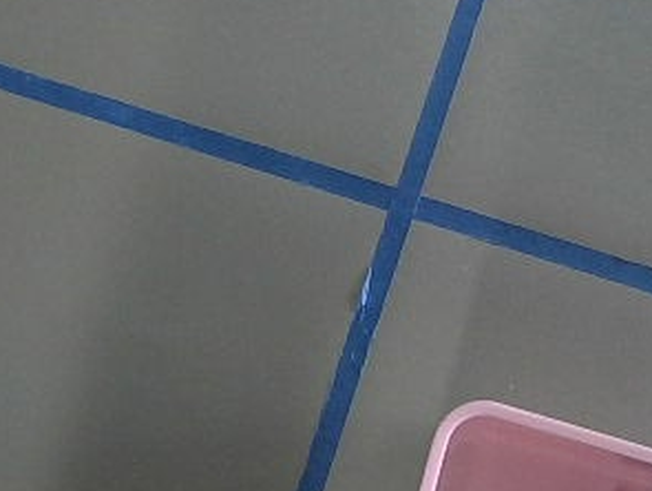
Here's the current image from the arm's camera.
What's the z-distance of the spot at <421, 78> from the camera?
a: 79.3 centimeters
b: 41.7 centimeters
b
Find the depth of the spot at <577, 379>.
a: 78.9 centimeters
b: 39.4 centimeters
c: 157.7 centimeters
b
How far does the spot at <615, 54> lie from the point of view of this shot?
a: 6.3 centimeters
b: 11.8 centimeters
c: 22.1 centimeters
d: 41.2 centimeters
d
Less than 20 centimeters between the lens and the spot at <421, 149>?
a: No
b: Yes
a
What's the depth to the spot at <602, 304>?
a: 39.8 centimeters
b: 18.6 centimeters
c: 85.0 centimeters
a
